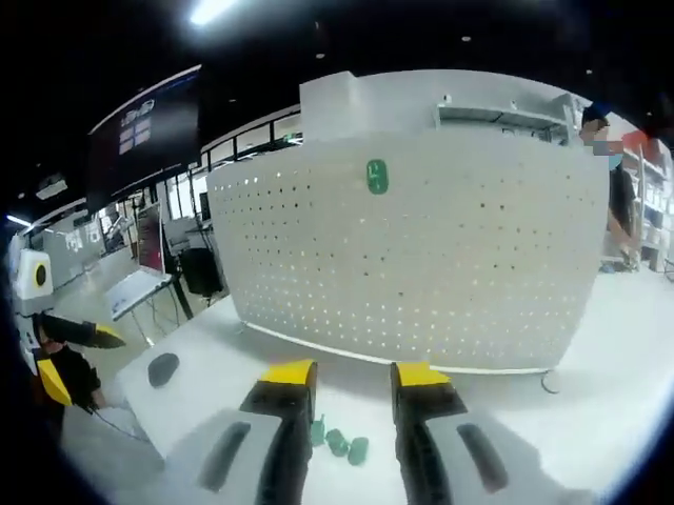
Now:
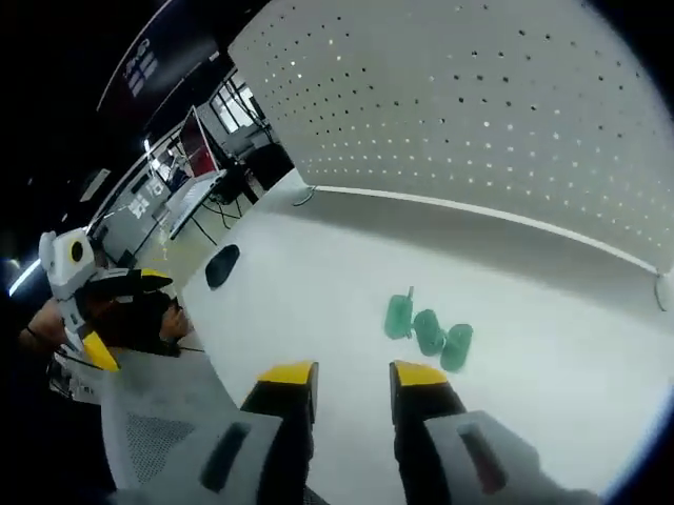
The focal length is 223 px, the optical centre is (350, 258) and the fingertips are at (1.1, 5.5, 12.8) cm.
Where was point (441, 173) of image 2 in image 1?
[346, 332]
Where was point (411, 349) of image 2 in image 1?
[325, 453]
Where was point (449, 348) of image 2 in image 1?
[352, 452]
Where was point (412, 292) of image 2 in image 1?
[324, 418]
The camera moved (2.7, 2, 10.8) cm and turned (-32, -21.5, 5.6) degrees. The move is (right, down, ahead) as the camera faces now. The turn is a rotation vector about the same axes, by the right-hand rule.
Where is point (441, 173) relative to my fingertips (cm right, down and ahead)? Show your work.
In image 1: (346, 332)
Lens distortion: too large to triangulate
Depth ≈ 25.2 cm
Right of the camera ≈ 11.6 cm
Down from the camera ≈ -10.8 cm
From the fingertips = (right, down, depth) - fingertips = (11.6, -10.8, 25.2) - (1.1, 5.5, 12.8) = (10.5, -16.3, 12.4) cm
Between the fingers? no
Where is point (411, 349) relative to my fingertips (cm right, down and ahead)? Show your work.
In image 1: (325, 453)
Lens distortion: too large to triangulate
Depth ≈ 19.2 cm
Right of the camera ≈ 5.7 cm
Down from the camera ≈ 8.7 cm
From the fingertips = (right, down, depth) - fingertips = (5.7, 8.7, 19.2) - (1.1, 5.5, 12.8) = (4.6, 3.2, 6.4) cm
Between the fingers? no
